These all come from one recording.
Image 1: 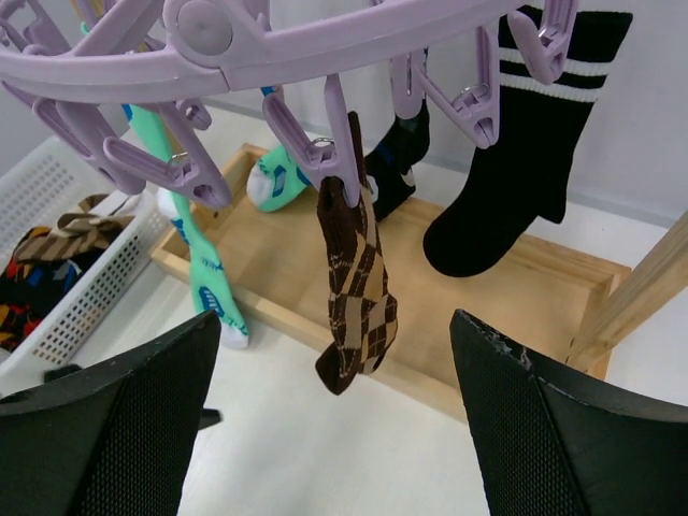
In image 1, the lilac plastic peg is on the right.
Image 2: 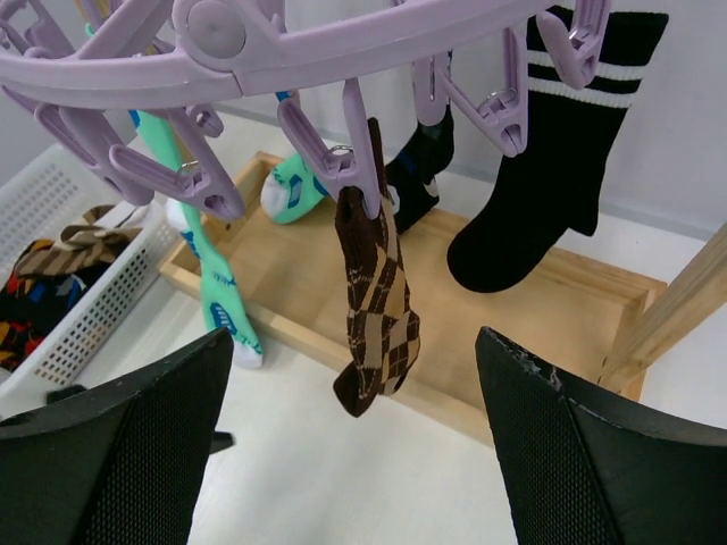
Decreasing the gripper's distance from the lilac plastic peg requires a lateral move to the right.
